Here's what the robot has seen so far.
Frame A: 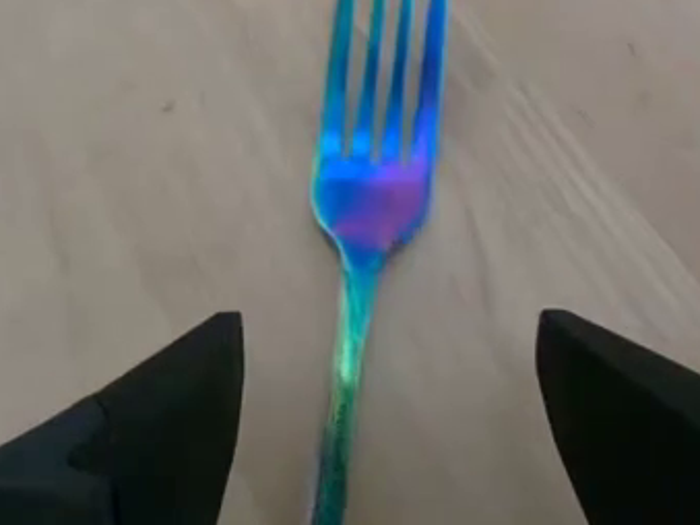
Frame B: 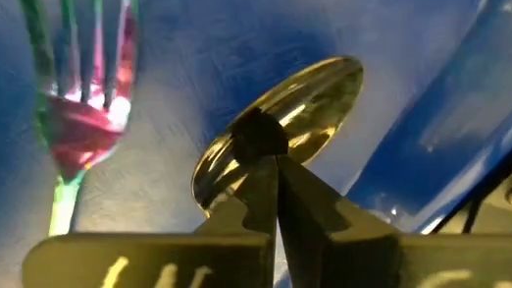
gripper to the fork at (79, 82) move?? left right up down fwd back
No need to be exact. left: 55 millimeters, up: 34 millimeters, back: 13 millimeters
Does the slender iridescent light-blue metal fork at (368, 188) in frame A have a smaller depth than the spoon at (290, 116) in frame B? no
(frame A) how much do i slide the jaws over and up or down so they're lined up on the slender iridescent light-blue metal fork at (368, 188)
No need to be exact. left: 2 millimeters, up: 15 millimeters
